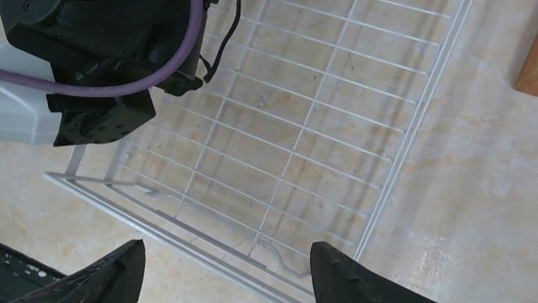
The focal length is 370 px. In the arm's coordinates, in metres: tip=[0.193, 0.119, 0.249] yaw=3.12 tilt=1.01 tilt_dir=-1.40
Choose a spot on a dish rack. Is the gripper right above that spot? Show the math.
Dish rack: at (272, 160)
Going straight down, the gripper lands at: (299, 234)
Gap right in the image ≈ -0.027 m
Gap up in the image ≈ 0.077 m
Image right, in the arm's axes = (cos(yaw), sin(yaw)) = (cos(3.12), sin(3.12)) = (-1.000, 0.022)
Image up, in the arm's axes = (-sin(yaw), cos(yaw)) = (-0.022, -1.000)
Move = gap right × image right + gap up × image up = -0.027 × (-1.000, 0.022) + 0.077 × (-0.022, -1.000) = (0.025, -0.078) m
Target = tip + move = (0.193, 0.119) + (0.025, -0.078) = (0.218, 0.041) m
Distance to move = √(0.025² + (-0.078)²) = 0.082 m
Lined up (within 0.02 m)? 0.082 ≥ 0.02, so no
